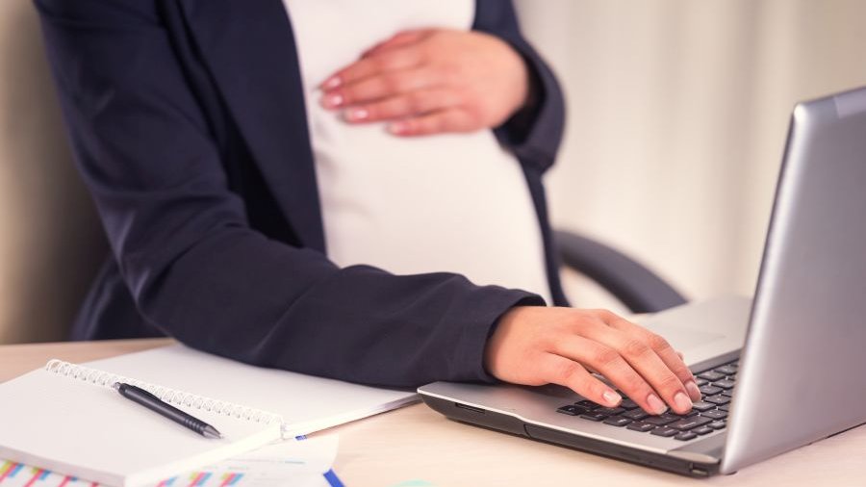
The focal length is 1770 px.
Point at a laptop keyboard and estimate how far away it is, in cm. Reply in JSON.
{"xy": [670, 421], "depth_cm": 136.0}
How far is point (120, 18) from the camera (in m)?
1.778
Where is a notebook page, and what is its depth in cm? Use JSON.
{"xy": [260, 388], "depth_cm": 152.5}
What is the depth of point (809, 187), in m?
1.205
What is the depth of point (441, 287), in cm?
153.6
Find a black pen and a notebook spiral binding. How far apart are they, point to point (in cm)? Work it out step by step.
Black pen: pixel (165, 409), depth ~ 139.4 cm
Notebook spiral binding: pixel (161, 392), depth ~ 144.7 cm
Gap in the image plane ~ 1.5 cm
Depth gap = 144.7 - 139.4 = 5.3 cm
Straight-line distance = sqrt(gap in the image plane**2 + depth gap**2) = sqrt(1.5**2 + 5.3**2) = 5.5 cm
